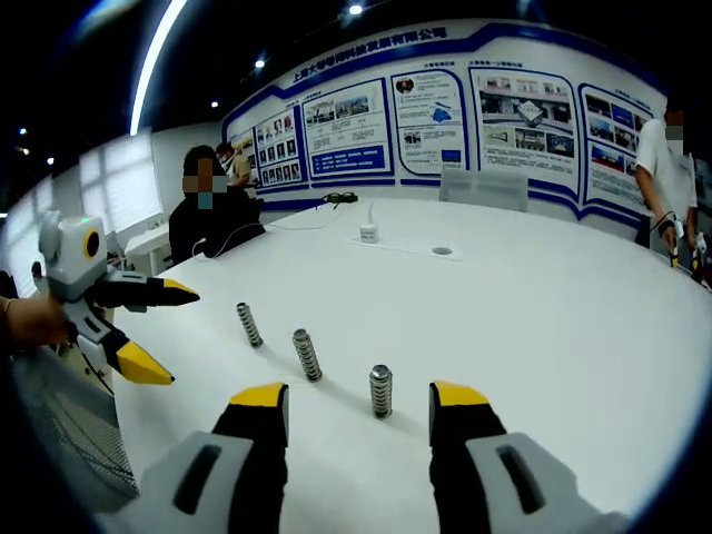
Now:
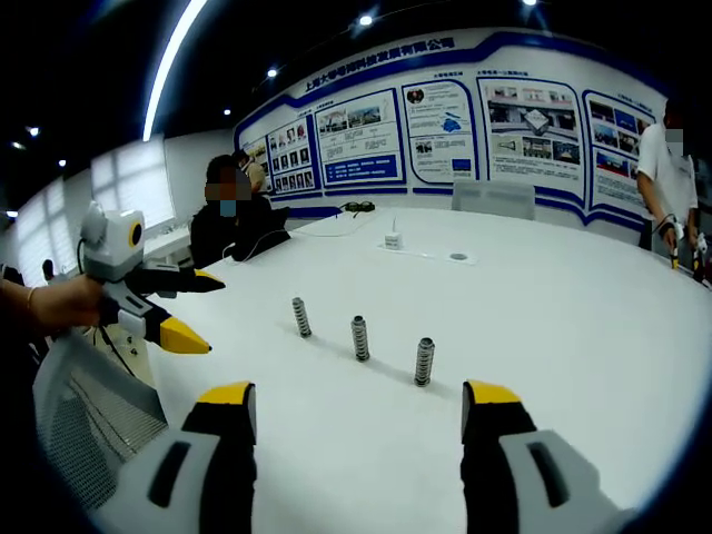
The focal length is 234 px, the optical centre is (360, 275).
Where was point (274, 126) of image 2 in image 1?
[261, 117]
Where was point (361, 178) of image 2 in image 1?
[348, 169]
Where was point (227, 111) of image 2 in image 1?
[214, 104]
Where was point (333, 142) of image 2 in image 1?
[320, 133]
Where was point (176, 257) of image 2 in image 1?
[160, 253]
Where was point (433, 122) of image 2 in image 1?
[422, 113]
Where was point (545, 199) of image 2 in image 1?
[538, 192]
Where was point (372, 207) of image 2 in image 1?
[354, 198]
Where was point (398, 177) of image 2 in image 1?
[386, 168]
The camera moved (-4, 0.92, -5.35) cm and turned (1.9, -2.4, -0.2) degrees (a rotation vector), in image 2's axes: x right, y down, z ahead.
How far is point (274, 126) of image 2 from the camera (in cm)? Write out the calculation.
Same point in image 1: (261, 117)
Lens distortion: too large to triangulate
Depth ≈ 297.2 cm
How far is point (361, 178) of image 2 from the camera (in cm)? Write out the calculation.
Same point in image 1: (348, 169)
Lens distortion: too large to triangulate
Depth ≈ 257.6 cm
